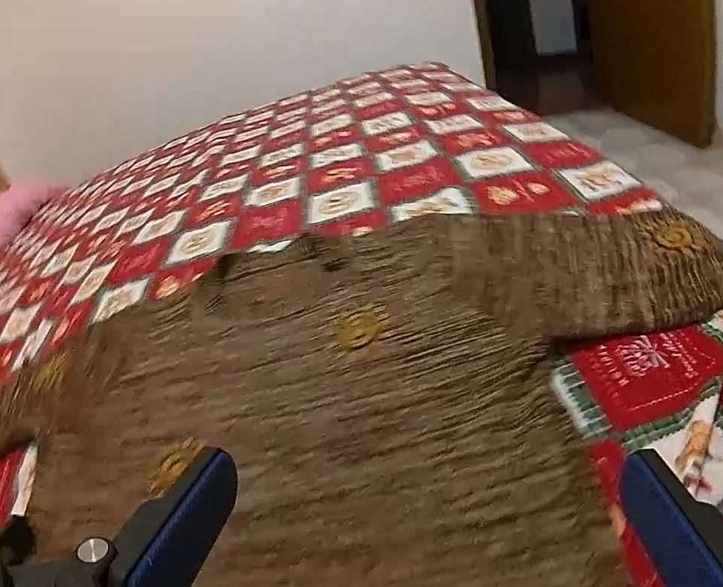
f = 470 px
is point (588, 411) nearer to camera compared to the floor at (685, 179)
yes
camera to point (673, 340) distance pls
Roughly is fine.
25 centimeters
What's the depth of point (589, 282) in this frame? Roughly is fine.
31 centimeters
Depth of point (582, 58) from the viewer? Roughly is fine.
350 centimeters
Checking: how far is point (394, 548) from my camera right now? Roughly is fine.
20 centimeters
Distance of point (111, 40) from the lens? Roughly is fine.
175 centimeters
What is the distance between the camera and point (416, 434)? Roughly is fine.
25 centimeters
